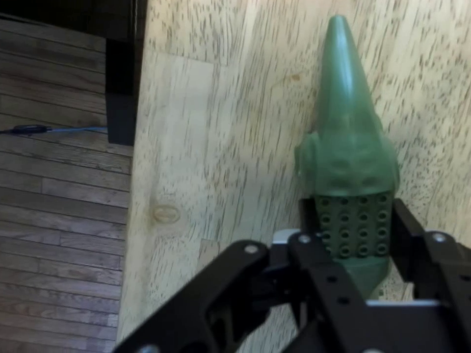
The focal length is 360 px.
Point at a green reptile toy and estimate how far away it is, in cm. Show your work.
Position in the image: (346, 160)
Opposite edges: (299, 177), (390, 143)
Size in pixels = sqrt((390 - 299)**2 + (177 - 143)**2) = 97 px
True size ~ 4.2 cm
Distance from the camera = focal length * true size / size in pixels = 360 * 4.2 / 97 = 15.6 cm
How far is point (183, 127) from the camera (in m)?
0.193
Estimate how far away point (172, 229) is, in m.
0.210
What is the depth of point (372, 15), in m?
0.181
